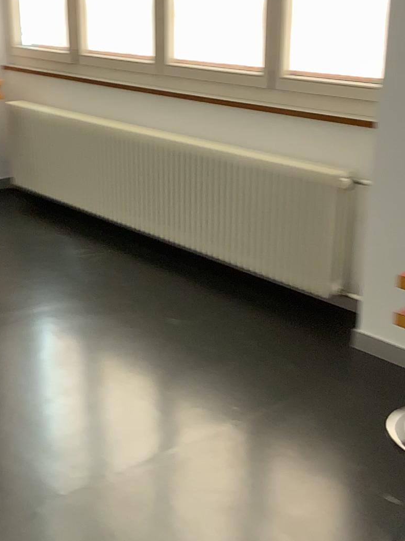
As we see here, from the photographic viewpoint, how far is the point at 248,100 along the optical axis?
430cm

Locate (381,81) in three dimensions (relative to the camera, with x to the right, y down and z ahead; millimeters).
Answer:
(681, -722, 3251)

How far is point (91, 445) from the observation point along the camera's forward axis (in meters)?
2.87

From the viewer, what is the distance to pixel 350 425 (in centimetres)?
303

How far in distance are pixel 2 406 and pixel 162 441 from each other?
658mm

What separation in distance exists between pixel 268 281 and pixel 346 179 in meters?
0.72

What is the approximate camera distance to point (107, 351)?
359 cm

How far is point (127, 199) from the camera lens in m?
4.97

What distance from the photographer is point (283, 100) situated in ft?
13.5

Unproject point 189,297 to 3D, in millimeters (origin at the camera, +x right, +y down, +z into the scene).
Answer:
(-66, 133, 4224)

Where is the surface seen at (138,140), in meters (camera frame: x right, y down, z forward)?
(-0.37, -0.75, 4.78)

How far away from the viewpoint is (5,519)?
2467 mm

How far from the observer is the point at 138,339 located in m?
3.71

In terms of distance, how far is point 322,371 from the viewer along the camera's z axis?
345 centimetres
